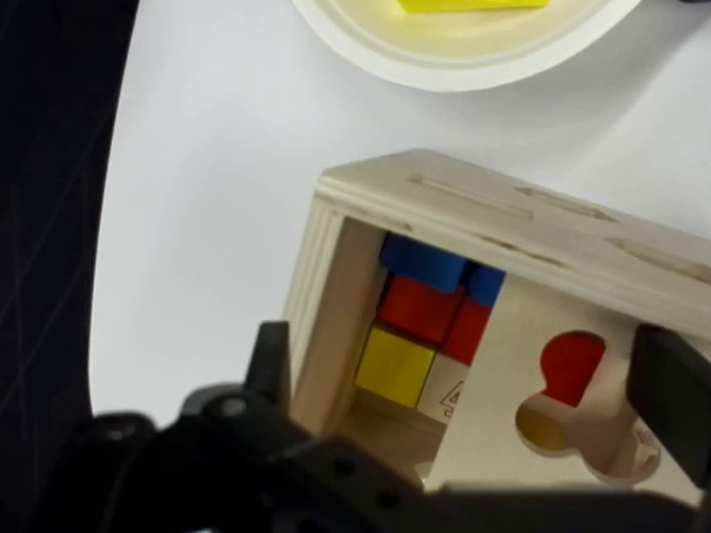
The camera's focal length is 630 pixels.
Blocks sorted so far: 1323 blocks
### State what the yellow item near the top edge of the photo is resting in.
The yellow item is in a white bowl.

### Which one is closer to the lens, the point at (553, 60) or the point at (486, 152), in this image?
the point at (553, 60)

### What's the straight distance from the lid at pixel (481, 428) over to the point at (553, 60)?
12.8 centimetres

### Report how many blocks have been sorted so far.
1323 blocks

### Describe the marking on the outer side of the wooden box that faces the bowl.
It has elongated, pointed shapes marked into the wood.

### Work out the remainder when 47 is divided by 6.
5

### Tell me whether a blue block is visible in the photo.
Yes, it is.

